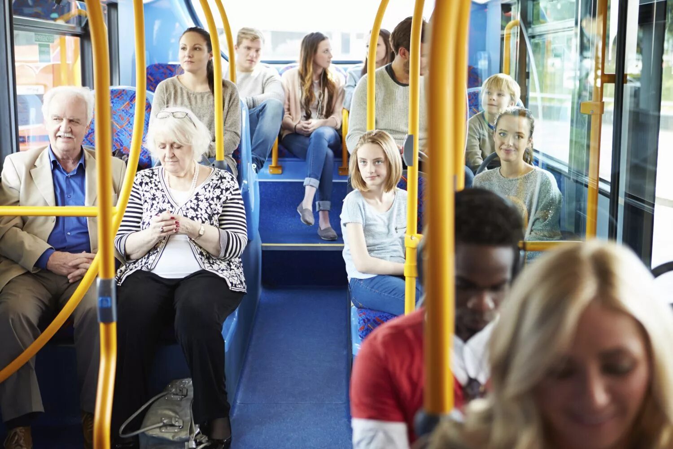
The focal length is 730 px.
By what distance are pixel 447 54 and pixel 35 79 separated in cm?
404

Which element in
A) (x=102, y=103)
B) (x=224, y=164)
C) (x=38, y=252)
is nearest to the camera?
(x=102, y=103)

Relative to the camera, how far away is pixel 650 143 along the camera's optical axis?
2539 millimetres

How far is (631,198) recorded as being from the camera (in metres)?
2.62

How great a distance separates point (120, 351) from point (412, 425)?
6.51 ft

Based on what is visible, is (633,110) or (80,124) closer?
(633,110)

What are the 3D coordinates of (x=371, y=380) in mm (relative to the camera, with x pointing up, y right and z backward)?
(-281, 63, -1322)

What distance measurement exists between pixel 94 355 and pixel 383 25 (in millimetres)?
3911

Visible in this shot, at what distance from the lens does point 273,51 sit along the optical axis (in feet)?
23.0

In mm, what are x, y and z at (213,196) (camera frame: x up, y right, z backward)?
(124, -555, -3291)

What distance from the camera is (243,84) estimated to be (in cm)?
583

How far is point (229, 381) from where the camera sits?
3.40 m

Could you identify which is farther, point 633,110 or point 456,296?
point 633,110

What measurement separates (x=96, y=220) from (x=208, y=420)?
1023mm

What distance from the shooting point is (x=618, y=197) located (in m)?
2.64

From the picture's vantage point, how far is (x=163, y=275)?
320cm

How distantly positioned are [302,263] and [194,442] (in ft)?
7.63

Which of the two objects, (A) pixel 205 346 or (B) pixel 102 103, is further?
(A) pixel 205 346

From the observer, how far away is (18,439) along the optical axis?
287cm

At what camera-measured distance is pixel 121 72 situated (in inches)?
227

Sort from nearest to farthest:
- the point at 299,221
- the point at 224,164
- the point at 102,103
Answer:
1. the point at 102,103
2. the point at 224,164
3. the point at 299,221

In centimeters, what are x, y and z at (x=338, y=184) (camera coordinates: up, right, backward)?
(30, 1, -559)

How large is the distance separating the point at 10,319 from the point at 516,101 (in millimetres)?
2293
